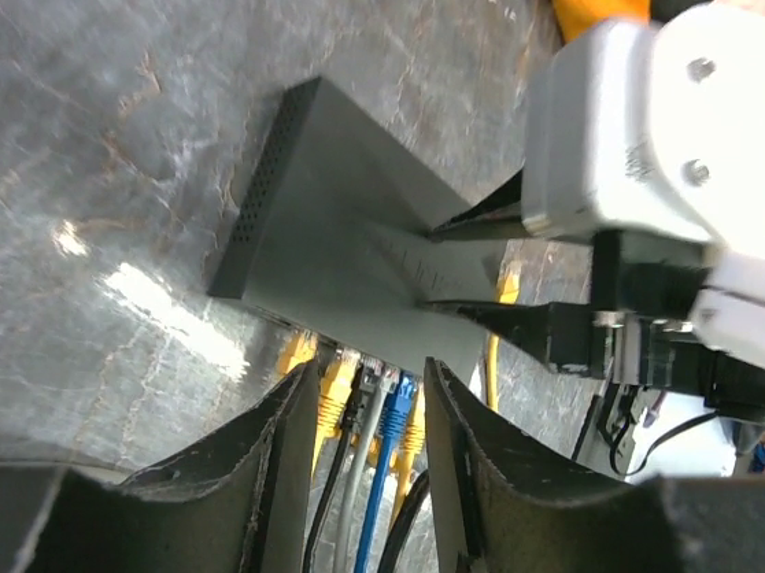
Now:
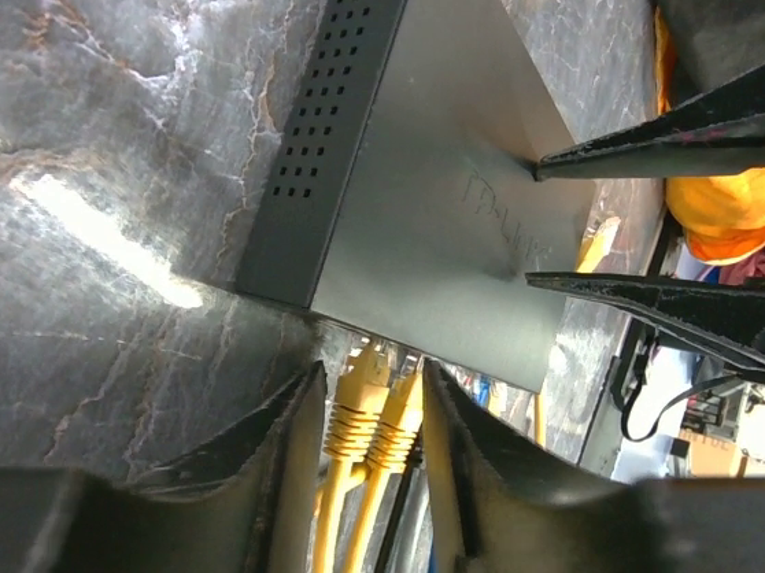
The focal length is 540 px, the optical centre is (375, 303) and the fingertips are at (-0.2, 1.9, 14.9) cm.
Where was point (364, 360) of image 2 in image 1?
[294, 344]
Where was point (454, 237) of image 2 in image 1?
[353, 268]
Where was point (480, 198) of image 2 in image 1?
[376, 246]
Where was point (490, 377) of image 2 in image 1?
[404, 371]
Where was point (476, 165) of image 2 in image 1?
[370, 229]
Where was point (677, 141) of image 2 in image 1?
[486, 219]
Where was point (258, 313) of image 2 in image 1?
[226, 309]
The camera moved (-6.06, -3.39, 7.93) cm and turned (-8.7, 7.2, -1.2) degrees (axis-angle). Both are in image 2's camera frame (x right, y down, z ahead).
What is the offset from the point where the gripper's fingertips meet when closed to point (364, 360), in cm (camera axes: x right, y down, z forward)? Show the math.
Match in image 1: (294, 344)
Lens distortion: small
Without the rotation = (294, 344) rotated by (8.7, -7.2, 1.2) degrees = (223, 259)
Disparity in x = 223 − 364 = -141 px
Pixels from centre = 223 − 375 = -152 px
Depth = (focal length × move right − pixels from centre × move ahead) / disparity = (540 × (-6.06) − (-152) × 7.93) / (-141) = (-3272.4 − (-1205.36)) / (-141) = -2067.04 / (-141) = 14.7 cm
Right of the camera = (x − centre x) × depth / focal length = (364 − 375) × 14.7 / 540 = -0.3 cm
Down from the camera = (y − centre y) × depth / focal length = (360 − 303) × 14.7 / 540 = 1.6 cm
From the fingertips = (right, down, depth) − fingertips = (-0.3, 1.6, 14.7) − (-0.2, 1.9, 14.9) = (-0.1, -0.3, -0.2) cm
Is that point where the fingertips would close? yes
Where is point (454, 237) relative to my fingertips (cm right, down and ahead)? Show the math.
Match in image 1: (353, 268)
Lens distortion: small
Without the rotation = (353, 268) rotated by (8.7, -7.2, 1.2) degrees = (285, 182)
Disparity in x = 285 − 454 = -169 px
Pixels from centre = 285 − 375 = -90 px
Depth = (focal length × move right − pixels from centre × move ahead) / disparity = (540 × (-6.06) − (-90) × 7.93) / (-169) = (-3272.4 − (-713.7)) / (-169) = -2558.7 / (-169) = 15.1 cm
Right of the camera = (x − centre x) × depth / focal length = (454 − 375) × 15.1 / 540 = 2.2 cm
Down from the camera = (y − centre y) × depth / focal length = (237 − 303) × 15.1 / 540 = -1.8 cm
From the fingertips = (right, down, depth) − fingertips = (2.2, -1.8, 15.1) − (-0.2, 1.9, 14.9) = (2.4, -3.7, 0.2) cm
Is that point where the fingertips would close? no
